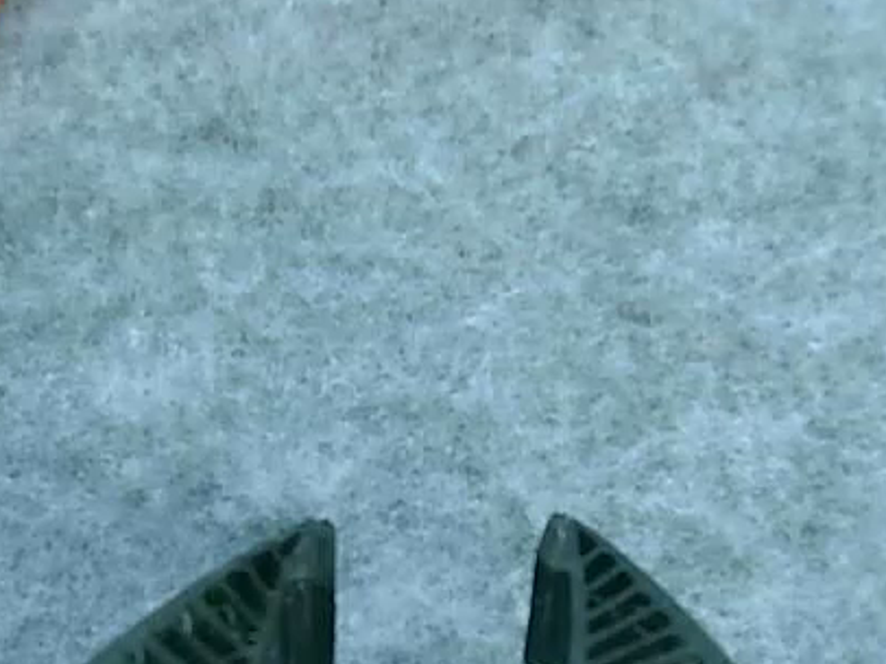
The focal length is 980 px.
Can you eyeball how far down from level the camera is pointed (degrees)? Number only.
73
